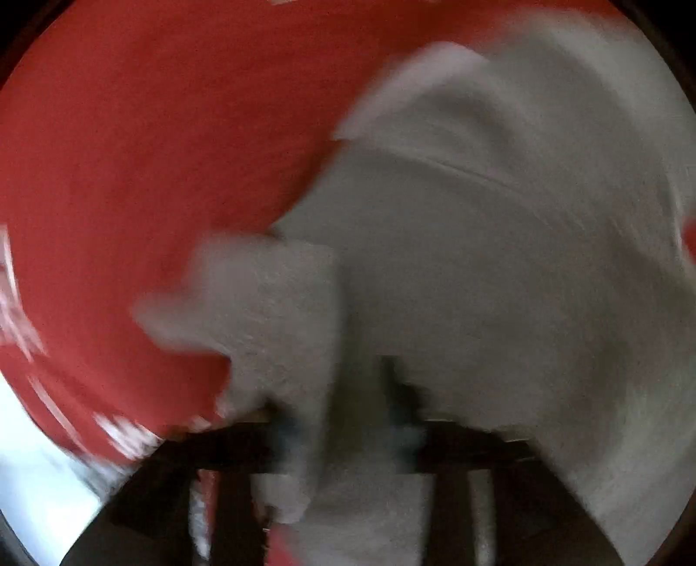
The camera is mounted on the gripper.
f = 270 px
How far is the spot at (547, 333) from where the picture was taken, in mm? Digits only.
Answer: 80
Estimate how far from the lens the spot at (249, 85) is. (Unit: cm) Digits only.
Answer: 12.6
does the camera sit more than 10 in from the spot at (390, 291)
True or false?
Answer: false
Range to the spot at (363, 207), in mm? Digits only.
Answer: 151
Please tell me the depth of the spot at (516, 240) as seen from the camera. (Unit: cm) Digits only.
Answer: 9.0
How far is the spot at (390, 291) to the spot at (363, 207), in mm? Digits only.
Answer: 54
